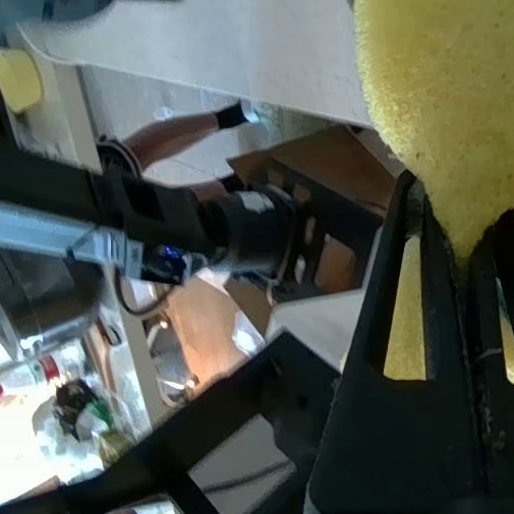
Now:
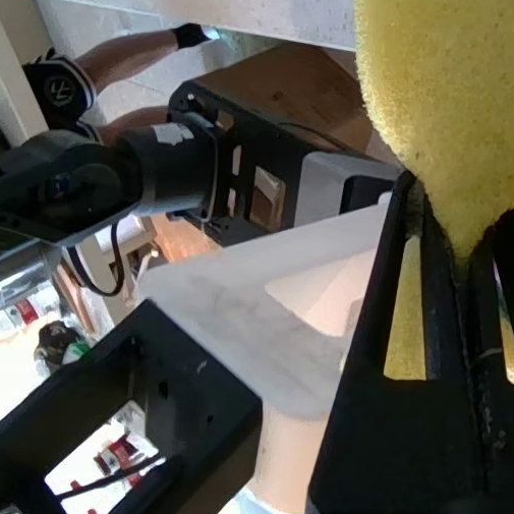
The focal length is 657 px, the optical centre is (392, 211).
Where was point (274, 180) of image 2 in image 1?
[345, 249]
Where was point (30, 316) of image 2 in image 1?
[51, 372]
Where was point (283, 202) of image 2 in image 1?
[352, 269]
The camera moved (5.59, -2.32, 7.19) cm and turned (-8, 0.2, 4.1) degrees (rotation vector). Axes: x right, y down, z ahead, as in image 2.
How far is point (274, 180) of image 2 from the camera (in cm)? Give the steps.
Same point in image 1: (345, 249)
Lens distortion: small
With the camera's turn undone = (345, 249) rotated by (8, -0.2, -4.1) degrees = (342, 161)
Disparity in x = 342 - 274 = 68 px
Pixels from centre = 342 - 392 = -50 px
Depth = (focal length · move right - pixels from centre · move ahead) / disparity = (657 · 5.59 - (-50) · 7.19) / 68 = (3672.63 - (-359.5)) / 68 = 4032.13 / 68 = 59.3 cm
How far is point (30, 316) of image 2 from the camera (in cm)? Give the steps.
Same point in image 1: (51, 372)
Lens distortion: small
With the camera's turn undone = (51, 372) rotated by (8, -0.2, -4.1) degrees = (66, 301)
Disparity in x = 66 - 30 = 36 px
Pixels from centre = 66 - 392 = -326 px
Depth = (focal length · move right - pixels from centre · move ahead) / disparity = (657 · 5.59 - (-326) · 7.19) / 36 = (3672.63 - (-2343.94)) / 36 = 6016.57 / 36 = 167.1 cm
